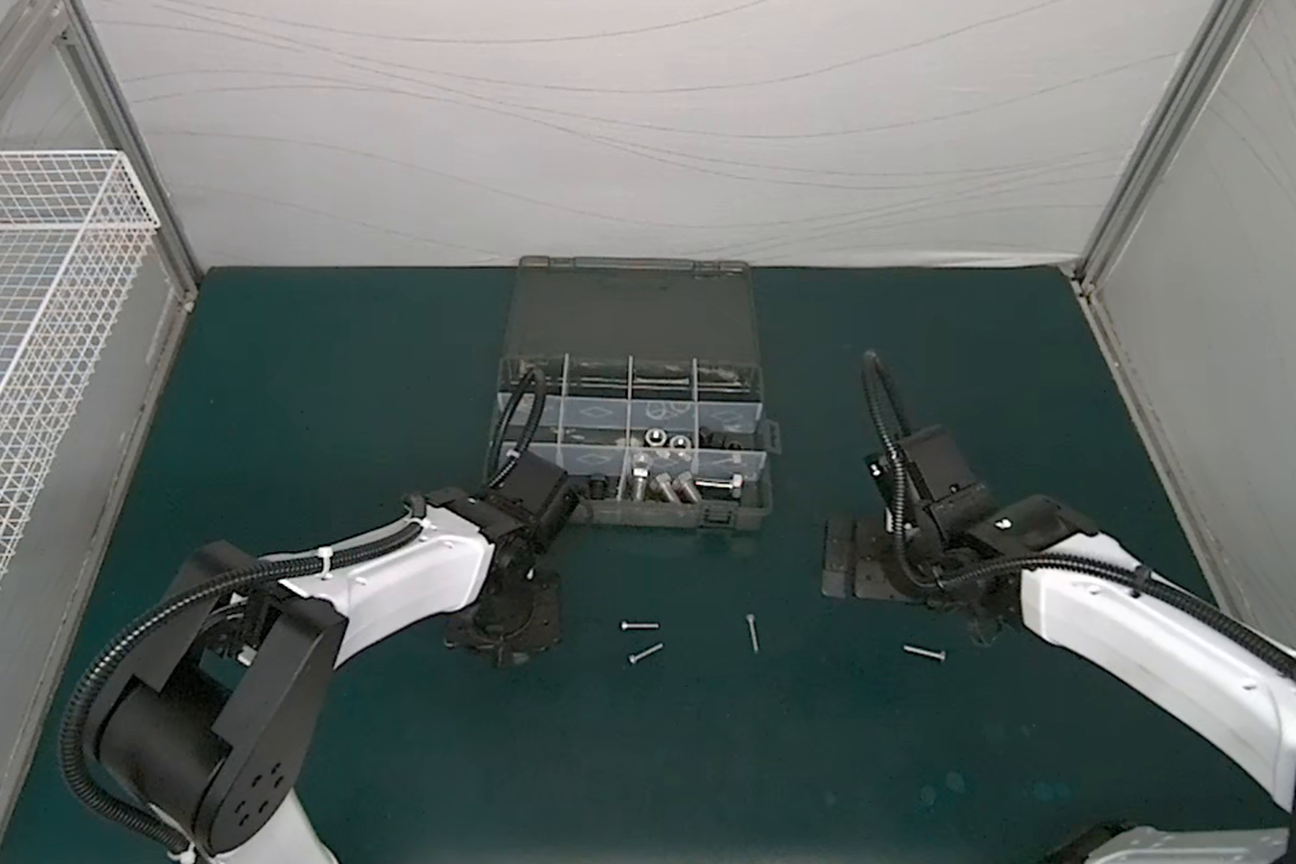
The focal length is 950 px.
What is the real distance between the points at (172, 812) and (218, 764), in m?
0.03
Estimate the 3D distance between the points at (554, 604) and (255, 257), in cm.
69.6
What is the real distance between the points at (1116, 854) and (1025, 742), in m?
0.23
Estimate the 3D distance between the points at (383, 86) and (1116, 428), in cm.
93.3
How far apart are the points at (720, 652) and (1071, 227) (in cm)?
74.4
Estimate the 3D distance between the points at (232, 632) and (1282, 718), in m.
0.53
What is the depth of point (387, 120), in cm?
109.5
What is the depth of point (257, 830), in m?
0.48
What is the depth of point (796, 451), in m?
1.02
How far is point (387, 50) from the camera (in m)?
1.03
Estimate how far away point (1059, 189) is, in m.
1.20
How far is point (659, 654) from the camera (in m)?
0.91
